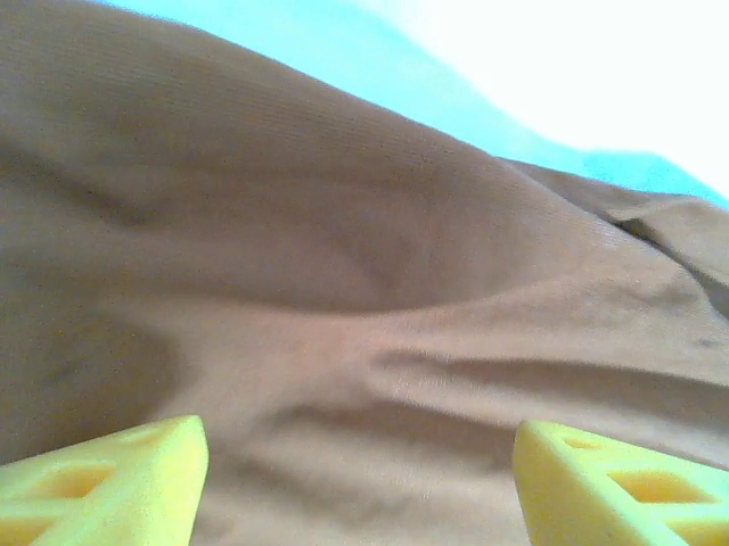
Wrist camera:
1. Lateral offset, tool tip to the brown cloth at (x=242, y=247)?
About 32 mm left.
2. wrist cam: the brown cloth at (x=242, y=247) above or below the jaws' center line, how far
Shift 26 mm up to line up.
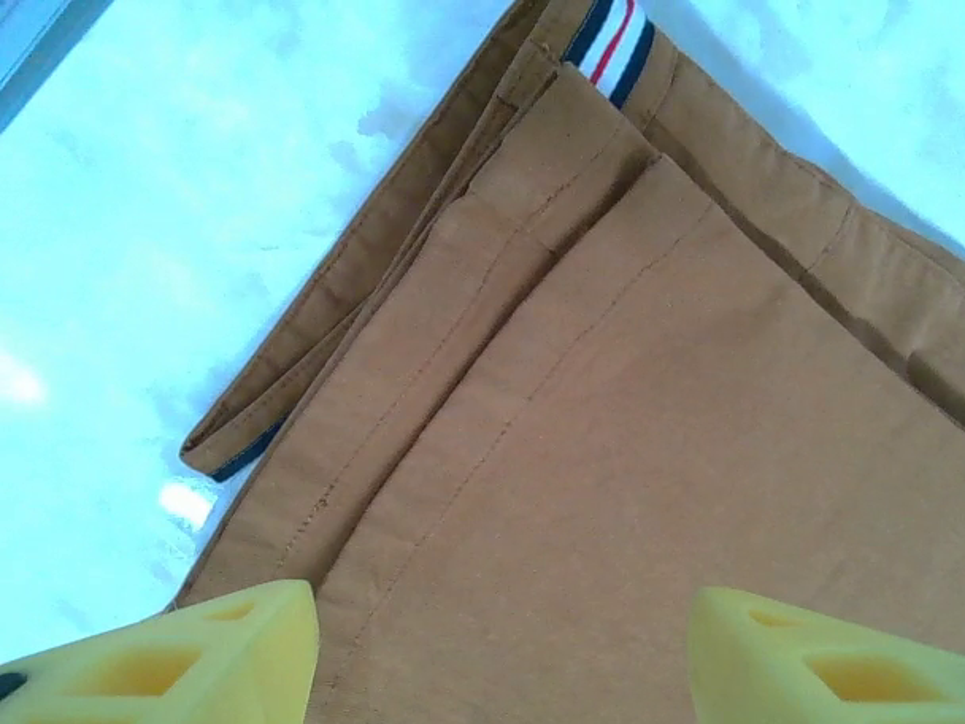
3. Lateral offset, tool tip to the brown cloth at (x=600, y=364)?
About 32 mm right.
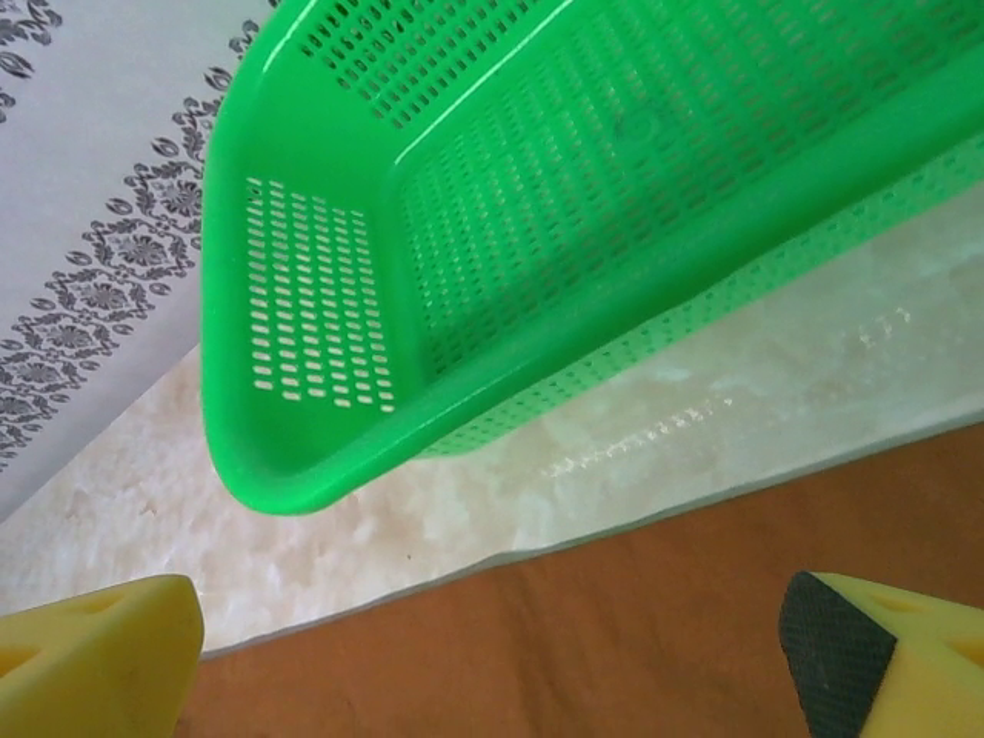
4. Lateral offset, tool tip to the green basket at (x=477, y=203)?
About 7 mm left.
